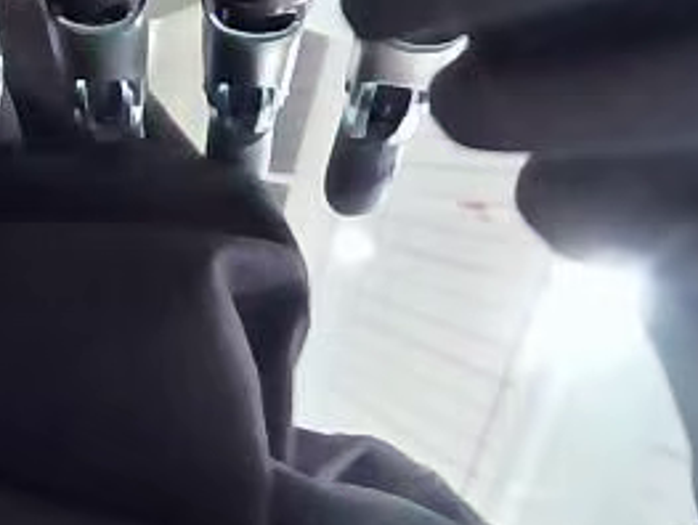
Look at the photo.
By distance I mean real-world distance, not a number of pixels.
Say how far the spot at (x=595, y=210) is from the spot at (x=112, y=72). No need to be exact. approx 12 cm
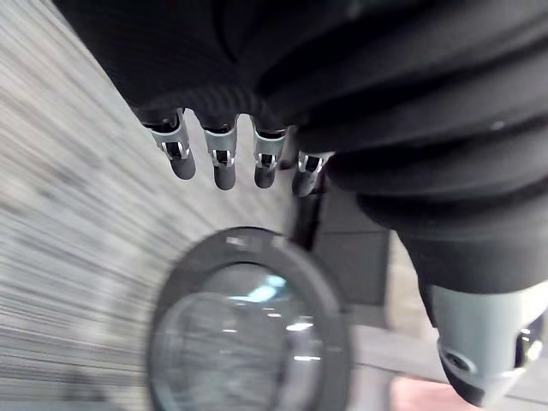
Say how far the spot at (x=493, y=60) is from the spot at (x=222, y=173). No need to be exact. approx 17 cm
